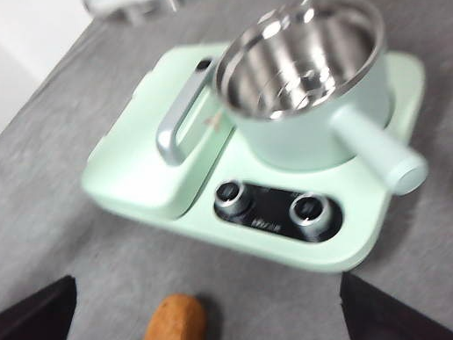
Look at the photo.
Along the approach vector, what's the offset from the TCP to the potato seen at 175,337 in m? Number only.
0.184
sideways move needed to align with the potato seen at 175,337 in m? Number only. Count right as positive.
-0.031
